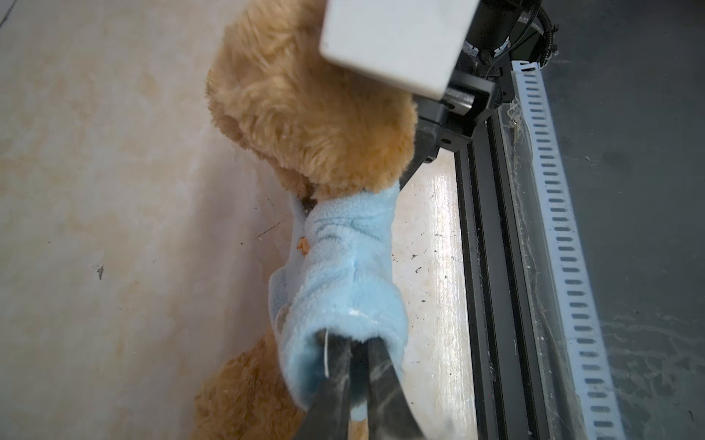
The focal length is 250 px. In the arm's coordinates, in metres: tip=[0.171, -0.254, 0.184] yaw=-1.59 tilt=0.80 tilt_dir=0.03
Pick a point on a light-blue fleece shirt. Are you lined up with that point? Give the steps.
Light-blue fleece shirt: at (343, 274)
Spot straight below the gripper: (362, 319)
Error right in the picture ~ -0.002 m
Error up in the picture ~ 0.026 m
Picture right, in the arm's axes = (cos(yaw), sin(yaw)) = (cos(-1.59), sin(-1.59)) = (-0.019, -1.000)
Picture up, in the arm's axes = (-sin(yaw), cos(yaw)) = (1.000, -0.019)
Move = error right * picture right + error up * picture up = -0.002 * (-0.019, -1.000) + 0.026 * (1.000, -0.019) = (0.026, 0.002) m
Goal = tip + move = (0.171, -0.254) + (0.026, 0.002) = (0.197, -0.252) m
Length of the move = sqrt(0.026**2 + 0.002**2) = 0.026 m
Lined up (within 0.02 m)? 0.026 >= 0.02, so no
